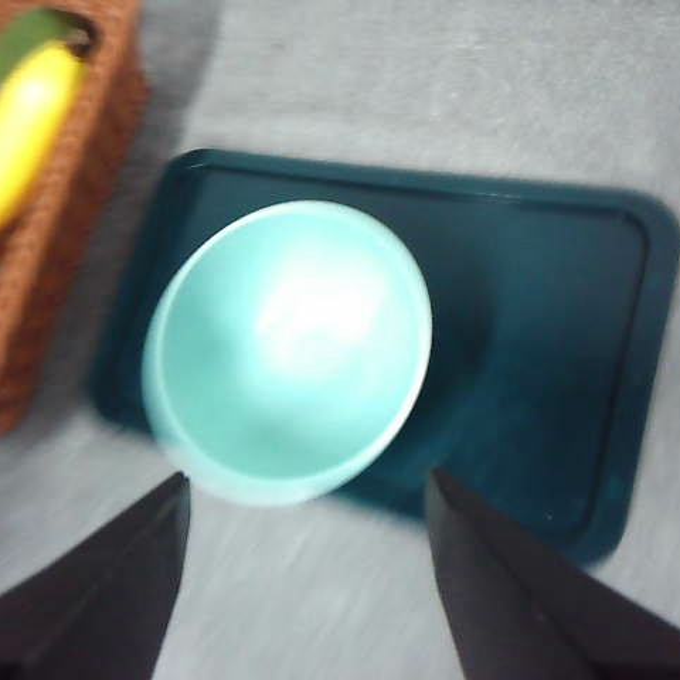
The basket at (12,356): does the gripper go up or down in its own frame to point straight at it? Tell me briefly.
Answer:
Go down.
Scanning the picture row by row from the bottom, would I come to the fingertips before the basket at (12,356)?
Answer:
Yes.
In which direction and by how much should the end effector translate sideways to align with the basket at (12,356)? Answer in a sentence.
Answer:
Laterally, the basket at (12,356) lies away from the gripper tips by 0.15 meters left.
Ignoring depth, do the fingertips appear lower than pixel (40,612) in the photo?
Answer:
No.
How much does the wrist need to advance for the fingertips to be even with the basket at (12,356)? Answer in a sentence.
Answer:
Depth-wise, along the approach, the basket at (12,356) lies in front of the fingers by 0.20 meters.
